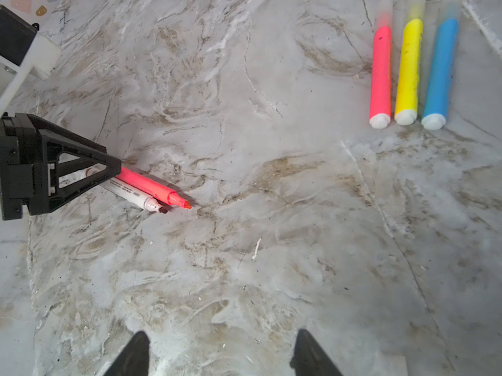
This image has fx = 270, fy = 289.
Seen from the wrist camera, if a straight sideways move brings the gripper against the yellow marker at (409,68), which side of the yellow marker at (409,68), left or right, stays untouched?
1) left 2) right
2)
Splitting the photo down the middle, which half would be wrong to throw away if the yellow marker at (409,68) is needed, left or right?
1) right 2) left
1)
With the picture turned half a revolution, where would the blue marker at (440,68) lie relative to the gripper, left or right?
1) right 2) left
2)
